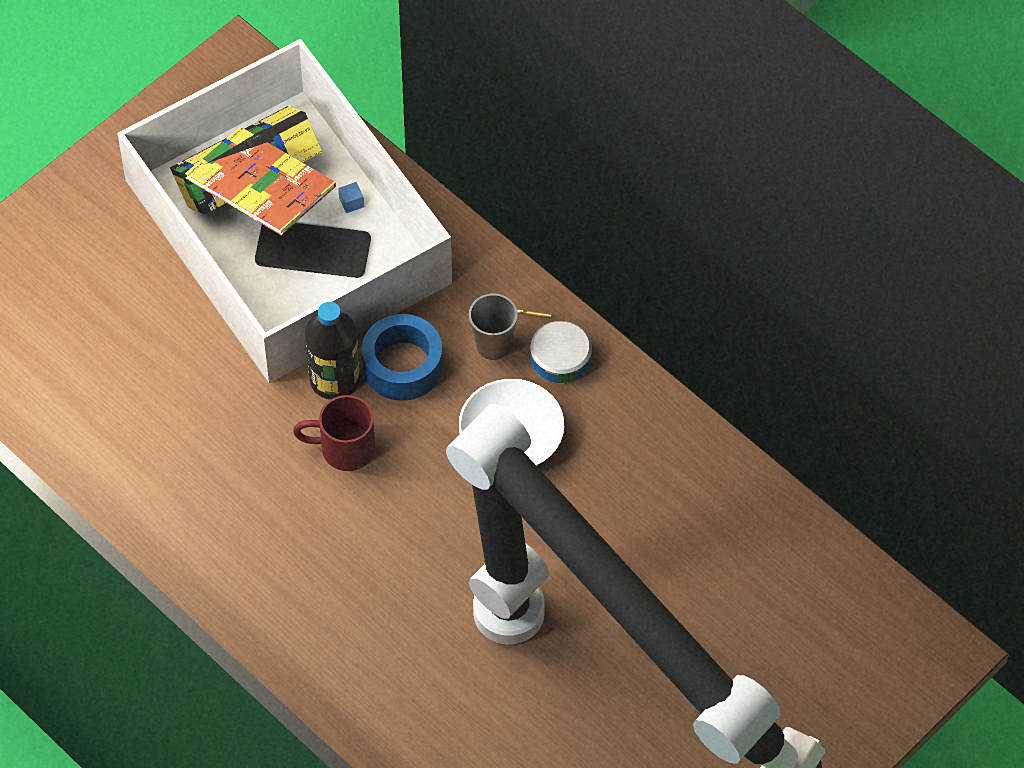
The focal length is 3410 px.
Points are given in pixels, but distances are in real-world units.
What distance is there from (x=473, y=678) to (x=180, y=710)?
1.400 feet

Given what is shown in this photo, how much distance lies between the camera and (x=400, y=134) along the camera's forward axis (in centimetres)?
593.6

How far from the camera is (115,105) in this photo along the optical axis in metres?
5.966

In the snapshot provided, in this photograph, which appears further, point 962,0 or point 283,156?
point 962,0

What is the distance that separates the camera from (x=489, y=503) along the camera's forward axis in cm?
424.6

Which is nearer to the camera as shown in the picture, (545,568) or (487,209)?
(545,568)

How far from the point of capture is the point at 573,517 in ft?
13.560

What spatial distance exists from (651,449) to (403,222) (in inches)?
19.71

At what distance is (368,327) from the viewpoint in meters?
4.756

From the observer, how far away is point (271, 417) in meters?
4.688

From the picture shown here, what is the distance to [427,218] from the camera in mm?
4724

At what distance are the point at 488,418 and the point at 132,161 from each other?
0.869 metres

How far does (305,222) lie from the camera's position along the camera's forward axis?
4845 mm

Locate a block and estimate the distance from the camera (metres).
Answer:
[351, 197], 4.833 metres

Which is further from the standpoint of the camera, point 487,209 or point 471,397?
point 487,209

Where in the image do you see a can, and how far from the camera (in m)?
(561, 352), 4.700 m

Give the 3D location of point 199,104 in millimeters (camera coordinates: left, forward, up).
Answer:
(443, 4830, 396)

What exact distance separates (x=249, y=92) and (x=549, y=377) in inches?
24.29

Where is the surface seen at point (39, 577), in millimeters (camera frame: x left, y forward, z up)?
(656, 4730, -268)
